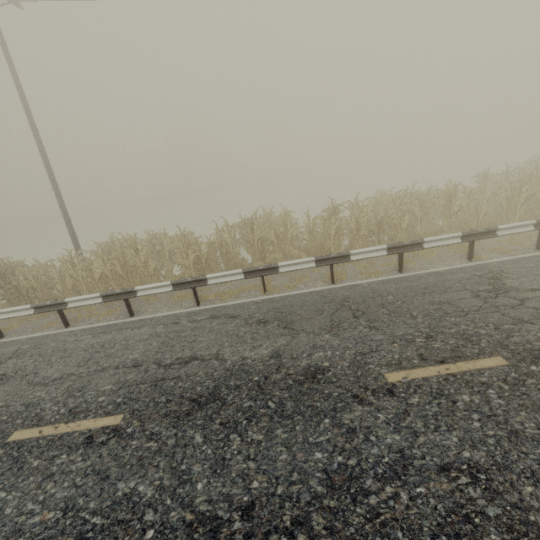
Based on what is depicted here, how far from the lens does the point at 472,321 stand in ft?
16.3

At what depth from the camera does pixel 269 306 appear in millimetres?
6914

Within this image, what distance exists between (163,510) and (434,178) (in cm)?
3365

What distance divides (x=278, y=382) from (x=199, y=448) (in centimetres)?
143

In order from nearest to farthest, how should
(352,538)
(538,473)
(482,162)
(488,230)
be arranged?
(352,538) → (538,473) → (488,230) → (482,162)

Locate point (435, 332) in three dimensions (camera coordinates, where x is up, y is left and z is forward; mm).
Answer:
(-1118, -2989, 4867)

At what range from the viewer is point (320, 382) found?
13.8 feet

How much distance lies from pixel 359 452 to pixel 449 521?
91cm

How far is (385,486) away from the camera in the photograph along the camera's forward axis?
2.79 m

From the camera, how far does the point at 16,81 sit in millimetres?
11414

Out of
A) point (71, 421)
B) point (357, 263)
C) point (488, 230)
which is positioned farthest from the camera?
point (357, 263)

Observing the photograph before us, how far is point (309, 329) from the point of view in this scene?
18.4ft

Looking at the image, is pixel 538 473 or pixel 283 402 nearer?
pixel 538 473

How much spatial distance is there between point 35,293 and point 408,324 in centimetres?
1219

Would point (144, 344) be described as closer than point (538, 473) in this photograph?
No

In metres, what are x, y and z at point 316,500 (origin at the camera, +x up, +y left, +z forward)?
(-2.37, -0.48, 2.77)

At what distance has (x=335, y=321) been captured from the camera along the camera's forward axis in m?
5.71

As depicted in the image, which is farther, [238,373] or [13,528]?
[238,373]

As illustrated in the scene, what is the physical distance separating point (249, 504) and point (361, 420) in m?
1.63

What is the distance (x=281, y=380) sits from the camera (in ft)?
14.4

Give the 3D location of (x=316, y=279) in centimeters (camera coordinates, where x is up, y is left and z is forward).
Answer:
(-30, -147, 848)

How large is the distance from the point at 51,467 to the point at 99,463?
2.27 ft
